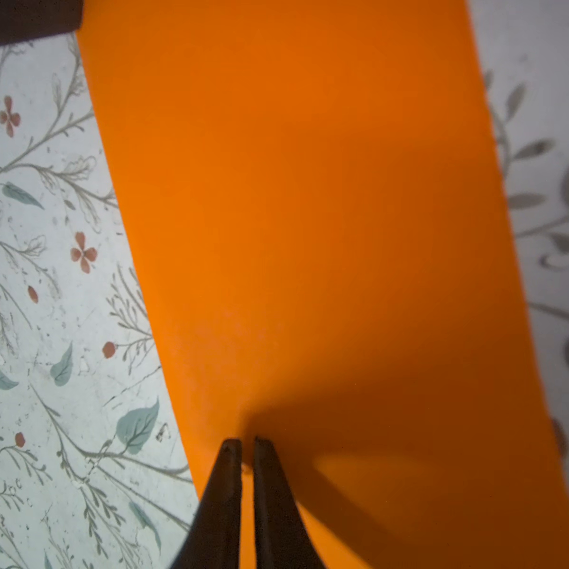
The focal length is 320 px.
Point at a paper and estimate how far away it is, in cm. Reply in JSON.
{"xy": [313, 222], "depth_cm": 7.6}
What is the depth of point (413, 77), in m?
0.063
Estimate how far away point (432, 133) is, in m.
0.063
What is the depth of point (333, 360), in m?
0.080
